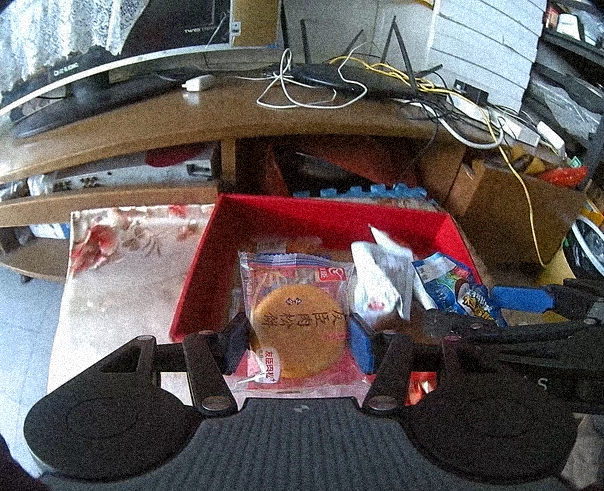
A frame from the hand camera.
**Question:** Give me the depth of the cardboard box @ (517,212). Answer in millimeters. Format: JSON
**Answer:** {"result_mm": 437}

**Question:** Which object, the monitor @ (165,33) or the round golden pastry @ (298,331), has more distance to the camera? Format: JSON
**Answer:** {"result": "monitor"}

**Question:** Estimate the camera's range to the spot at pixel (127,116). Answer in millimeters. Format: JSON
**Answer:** {"result_mm": 349}

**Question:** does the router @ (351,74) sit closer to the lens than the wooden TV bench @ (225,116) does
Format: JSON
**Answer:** {"result": false}

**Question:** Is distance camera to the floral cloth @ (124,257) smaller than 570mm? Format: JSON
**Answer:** {"result": true}

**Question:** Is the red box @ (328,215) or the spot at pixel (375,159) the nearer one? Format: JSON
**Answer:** {"result": "red box @ (328,215)"}

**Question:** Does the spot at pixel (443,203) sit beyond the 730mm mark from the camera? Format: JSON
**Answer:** {"result": false}

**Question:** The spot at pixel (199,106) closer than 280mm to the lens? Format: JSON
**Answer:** {"result": false}

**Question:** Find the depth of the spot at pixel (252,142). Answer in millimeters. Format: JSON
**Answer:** {"result_mm": 420}

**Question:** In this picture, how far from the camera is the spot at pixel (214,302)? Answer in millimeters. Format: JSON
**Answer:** {"result_mm": 270}

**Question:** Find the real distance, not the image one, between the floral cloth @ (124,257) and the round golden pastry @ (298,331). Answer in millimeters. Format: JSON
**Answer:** {"result_mm": 293}

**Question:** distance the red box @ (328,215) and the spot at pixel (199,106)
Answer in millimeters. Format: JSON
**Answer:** {"result_mm": 262}

